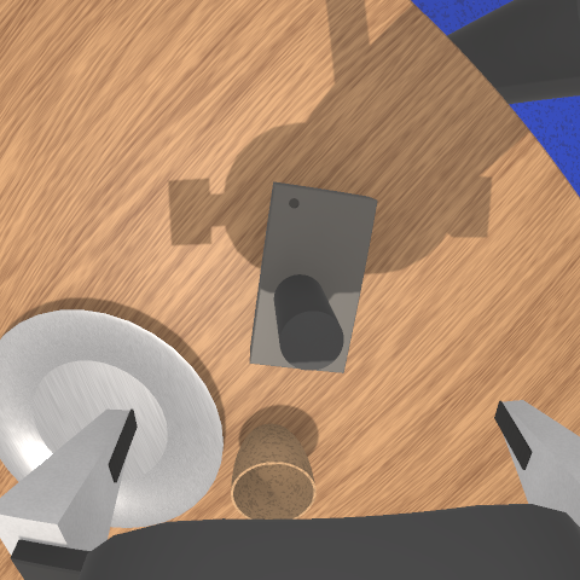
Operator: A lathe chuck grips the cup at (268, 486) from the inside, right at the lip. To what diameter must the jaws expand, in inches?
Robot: ~1.7 in
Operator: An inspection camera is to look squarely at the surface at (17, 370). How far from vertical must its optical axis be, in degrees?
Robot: ~13 degrees
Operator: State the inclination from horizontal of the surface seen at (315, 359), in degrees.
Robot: ~0 degrees
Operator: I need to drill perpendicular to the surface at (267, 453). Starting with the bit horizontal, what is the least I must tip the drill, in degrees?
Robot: ~1 degree
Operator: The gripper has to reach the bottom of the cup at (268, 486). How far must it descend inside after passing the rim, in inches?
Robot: ~1.9 in
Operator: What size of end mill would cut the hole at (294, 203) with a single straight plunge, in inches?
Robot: ~0.2 in
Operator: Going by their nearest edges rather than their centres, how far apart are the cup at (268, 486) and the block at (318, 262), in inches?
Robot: ~1.7 in
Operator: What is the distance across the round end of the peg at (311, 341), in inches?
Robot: ~1.0 in
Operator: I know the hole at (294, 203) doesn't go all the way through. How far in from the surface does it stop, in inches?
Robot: ~0.2 in
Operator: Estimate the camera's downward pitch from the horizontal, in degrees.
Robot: ~73 degrees
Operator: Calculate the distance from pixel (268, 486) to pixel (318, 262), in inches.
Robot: ~5.7 in
